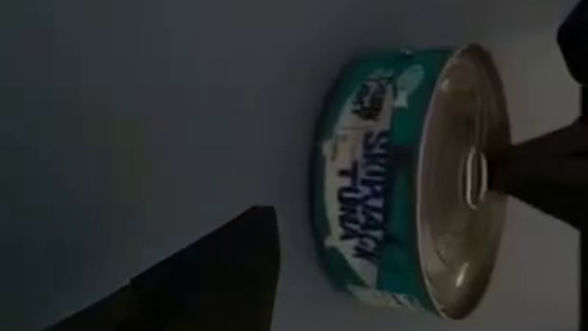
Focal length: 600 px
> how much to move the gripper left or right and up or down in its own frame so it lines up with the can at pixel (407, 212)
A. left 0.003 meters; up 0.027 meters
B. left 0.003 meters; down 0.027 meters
B. left 0.003 meters; down 0.027 meters
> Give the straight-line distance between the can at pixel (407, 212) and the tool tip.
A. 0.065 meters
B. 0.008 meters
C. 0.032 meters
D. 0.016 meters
A. 0.065 meters
